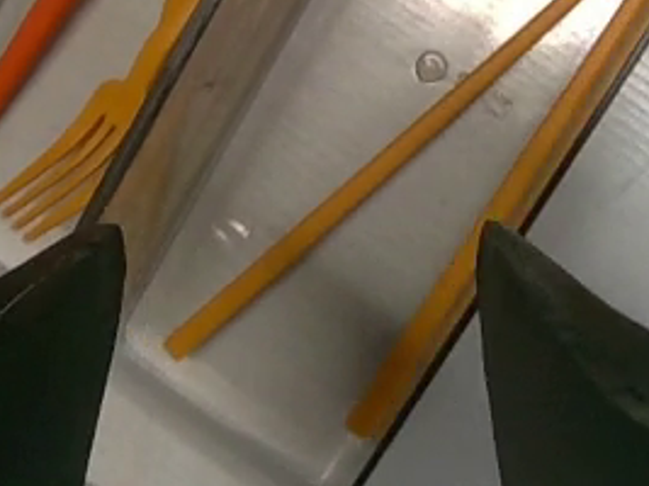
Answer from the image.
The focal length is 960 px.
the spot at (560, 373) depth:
0.095 m.
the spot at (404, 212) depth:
0.250 m.
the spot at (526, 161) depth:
0.238 m.
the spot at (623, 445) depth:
0.075 m.
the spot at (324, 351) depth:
0.261 m.
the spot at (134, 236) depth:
0.241 m.
